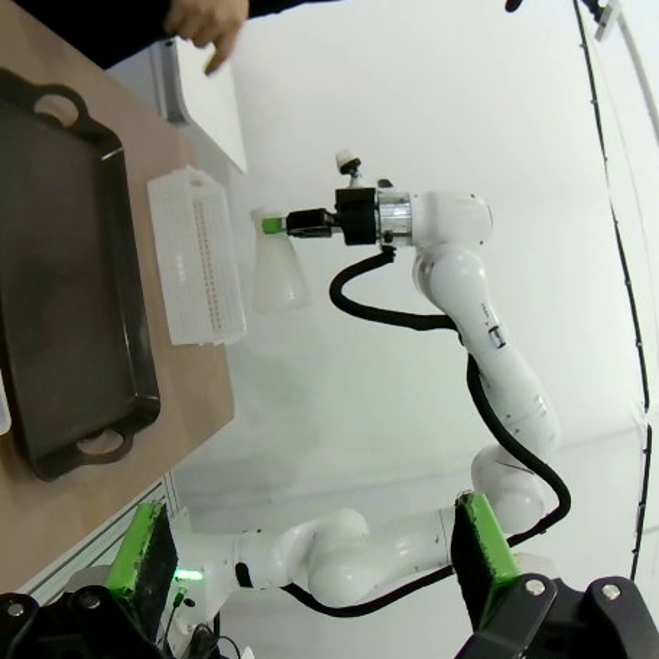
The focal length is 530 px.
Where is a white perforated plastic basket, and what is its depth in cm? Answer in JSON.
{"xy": [195, 249], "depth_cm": 78.2}
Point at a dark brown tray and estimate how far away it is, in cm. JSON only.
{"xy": [59, 242], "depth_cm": 52.5}
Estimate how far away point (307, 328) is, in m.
1.802
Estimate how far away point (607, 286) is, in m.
1.577
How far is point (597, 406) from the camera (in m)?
1.653
